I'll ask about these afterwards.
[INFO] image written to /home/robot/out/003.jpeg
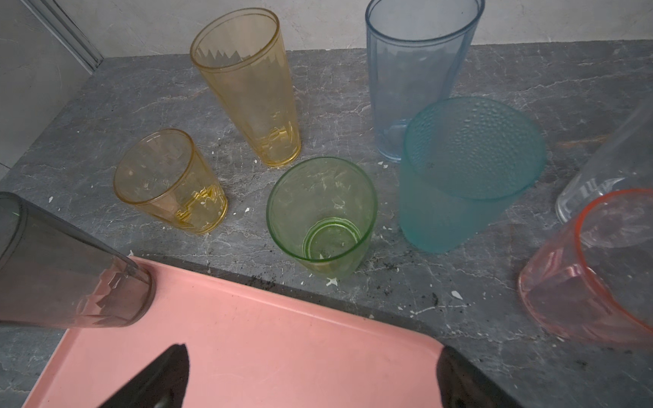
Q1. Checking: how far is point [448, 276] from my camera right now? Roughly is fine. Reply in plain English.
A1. I'd say 24cm.

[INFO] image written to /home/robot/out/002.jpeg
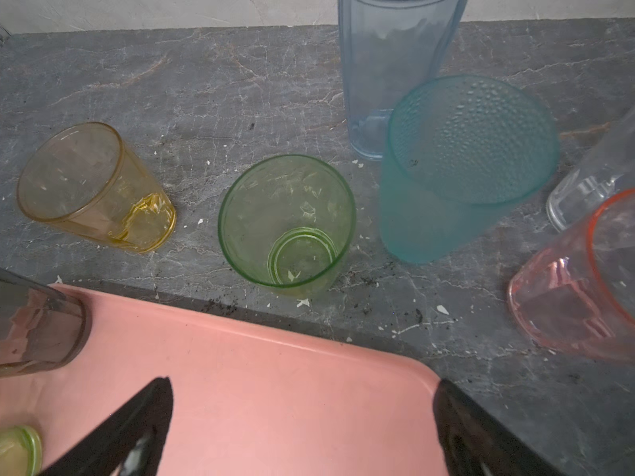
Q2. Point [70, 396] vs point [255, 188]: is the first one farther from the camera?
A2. Yep

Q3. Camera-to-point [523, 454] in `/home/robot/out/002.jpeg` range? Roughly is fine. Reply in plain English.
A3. It's roughly 7cm from the lens.

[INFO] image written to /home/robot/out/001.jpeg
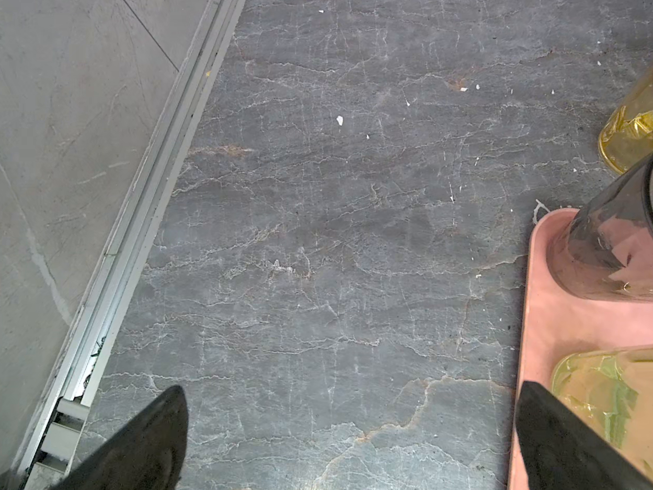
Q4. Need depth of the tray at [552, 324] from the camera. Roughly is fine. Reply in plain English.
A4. Estimated at 28cm.

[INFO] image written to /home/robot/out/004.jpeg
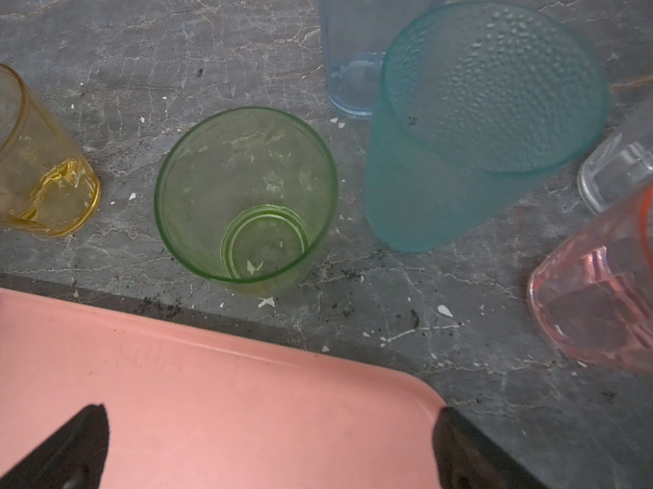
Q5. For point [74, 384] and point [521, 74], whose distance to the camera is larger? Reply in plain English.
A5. It would be point [74, 384].

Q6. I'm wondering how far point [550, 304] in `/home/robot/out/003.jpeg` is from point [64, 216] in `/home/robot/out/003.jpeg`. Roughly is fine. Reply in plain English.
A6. About 56cm, straight-line.

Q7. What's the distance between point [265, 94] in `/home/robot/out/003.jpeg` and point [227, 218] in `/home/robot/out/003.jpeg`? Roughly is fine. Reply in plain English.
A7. Just about 15cm.

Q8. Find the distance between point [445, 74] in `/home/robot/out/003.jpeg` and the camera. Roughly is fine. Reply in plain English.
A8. I'd say 21cm.

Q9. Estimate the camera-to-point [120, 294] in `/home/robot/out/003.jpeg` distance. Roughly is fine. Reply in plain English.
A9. 23cm from the camera.

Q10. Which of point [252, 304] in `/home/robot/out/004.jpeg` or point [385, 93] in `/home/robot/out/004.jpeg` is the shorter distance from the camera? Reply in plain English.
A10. Pretty sure it's point [385, 93] in `/home/robot/out/004.jpeg`.

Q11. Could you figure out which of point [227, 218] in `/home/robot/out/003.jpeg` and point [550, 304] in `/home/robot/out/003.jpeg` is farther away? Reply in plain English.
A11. point [227, 218] in `/home/robot/out/003.jpeg`

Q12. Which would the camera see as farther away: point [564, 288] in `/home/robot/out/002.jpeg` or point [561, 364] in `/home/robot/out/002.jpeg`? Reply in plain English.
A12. That's point [561, 364] in `/home/robot/out/002.jpeg`.

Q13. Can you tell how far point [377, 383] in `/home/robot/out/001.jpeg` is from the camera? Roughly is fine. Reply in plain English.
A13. It's 30cm away.

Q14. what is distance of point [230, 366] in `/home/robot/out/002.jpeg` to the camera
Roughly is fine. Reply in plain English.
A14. Depth: 21cm.

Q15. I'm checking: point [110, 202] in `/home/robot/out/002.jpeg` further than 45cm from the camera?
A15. Nope

